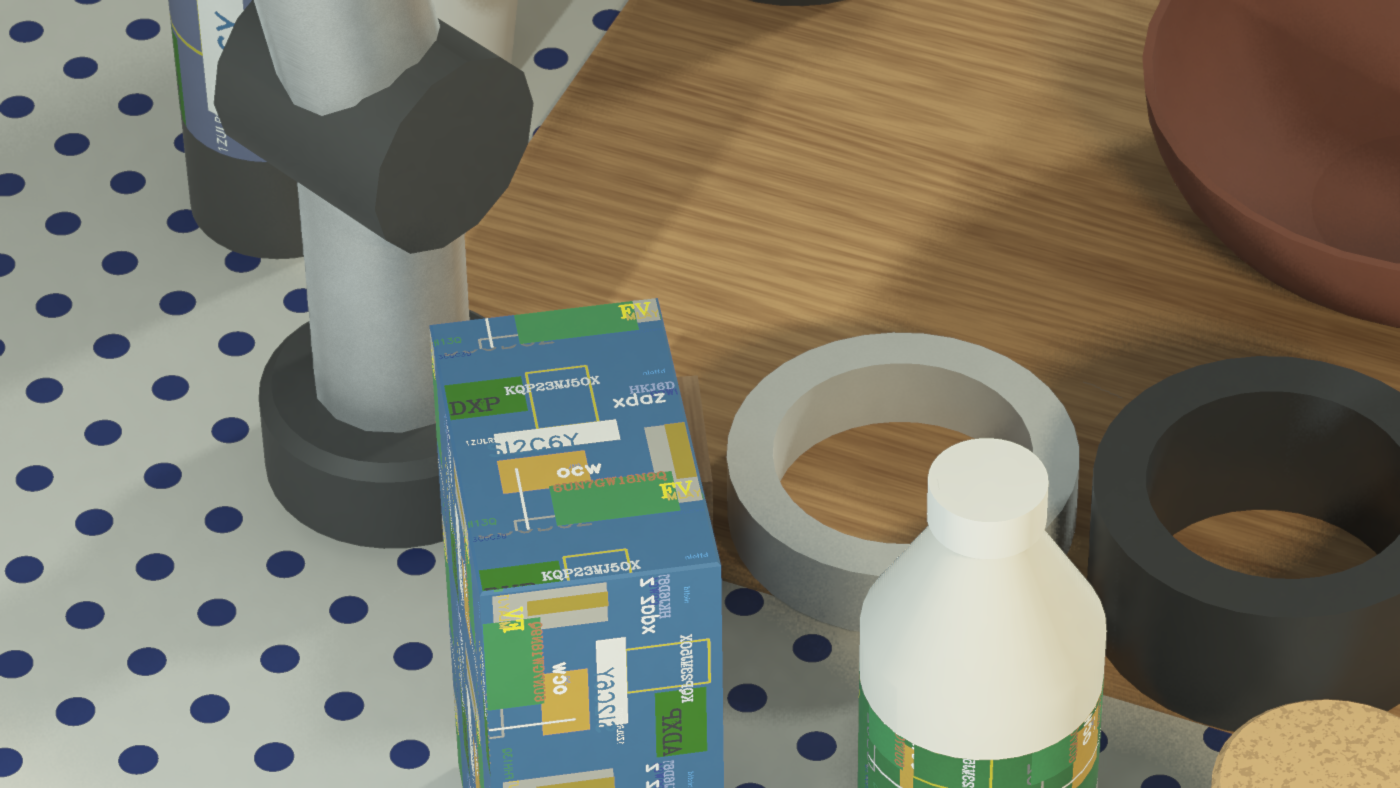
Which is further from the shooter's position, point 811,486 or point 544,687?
point 811,486

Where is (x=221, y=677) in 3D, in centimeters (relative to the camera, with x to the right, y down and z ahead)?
(-13.7, 8.1, 147.2)

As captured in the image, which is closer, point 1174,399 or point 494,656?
point 494,656

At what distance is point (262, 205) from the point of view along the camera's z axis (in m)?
1.587

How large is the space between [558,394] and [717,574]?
7.4cm

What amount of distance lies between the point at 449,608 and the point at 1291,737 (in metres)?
0.239

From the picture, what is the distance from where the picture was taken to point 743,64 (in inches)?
65.61

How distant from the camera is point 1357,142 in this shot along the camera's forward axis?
1.628m

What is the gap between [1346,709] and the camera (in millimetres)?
1306

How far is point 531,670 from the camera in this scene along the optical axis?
4.200ft

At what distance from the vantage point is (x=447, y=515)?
4.438 ft

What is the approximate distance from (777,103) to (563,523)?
0.401 m

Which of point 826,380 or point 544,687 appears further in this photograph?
point 826,380

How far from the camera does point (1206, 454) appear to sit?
149.3 centimetres

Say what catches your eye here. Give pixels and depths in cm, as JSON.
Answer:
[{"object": "bottle", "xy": [981, 640], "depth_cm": 129.1}]

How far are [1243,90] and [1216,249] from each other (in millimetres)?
58

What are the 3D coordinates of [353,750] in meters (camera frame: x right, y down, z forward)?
(-0.098, 0.101, 1.451)

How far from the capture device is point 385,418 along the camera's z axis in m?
1.489
